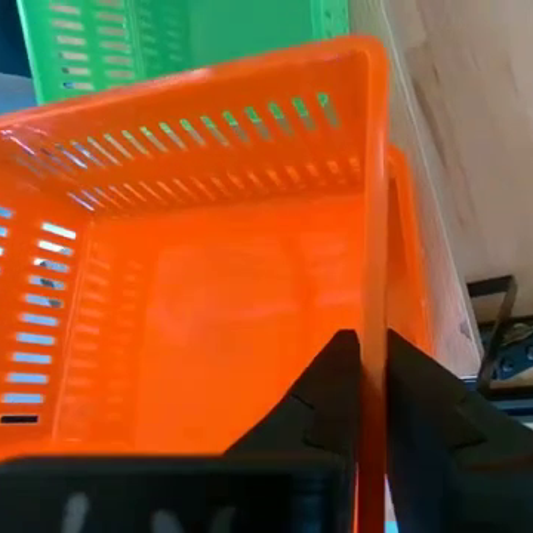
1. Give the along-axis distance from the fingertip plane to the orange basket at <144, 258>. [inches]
Close to 4.5 inches.
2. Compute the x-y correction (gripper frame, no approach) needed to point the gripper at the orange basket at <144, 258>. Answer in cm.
Move 9.4 centimeters left and 2.1 centimeters down.
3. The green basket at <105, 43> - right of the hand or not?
no
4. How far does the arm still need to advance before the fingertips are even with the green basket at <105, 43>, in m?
Roughly 0.175 meters.
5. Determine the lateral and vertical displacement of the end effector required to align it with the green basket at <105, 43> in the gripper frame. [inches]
Shift 4.8 inches left and 3.0 inches up.
